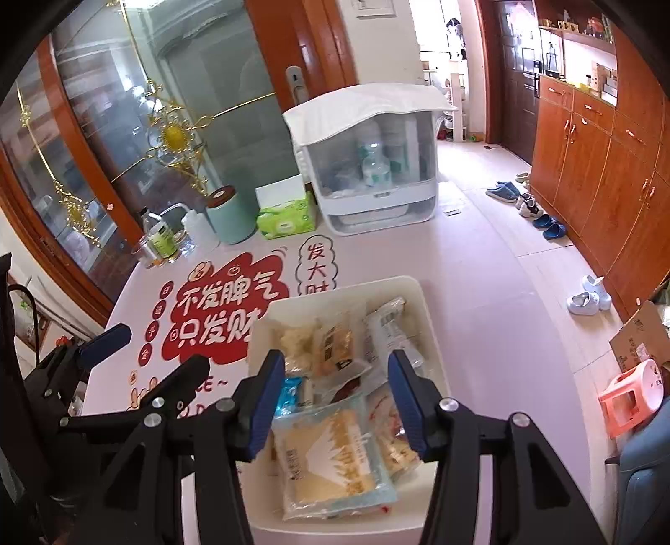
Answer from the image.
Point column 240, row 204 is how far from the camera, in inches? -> 23.3 inches
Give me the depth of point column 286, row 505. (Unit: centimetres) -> 21.1 centimetres
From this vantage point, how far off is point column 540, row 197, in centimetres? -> 141.4 centimetres
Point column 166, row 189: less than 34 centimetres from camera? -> No
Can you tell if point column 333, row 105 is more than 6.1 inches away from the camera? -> Yes
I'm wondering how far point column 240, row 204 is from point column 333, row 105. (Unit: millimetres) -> 350 millimetres
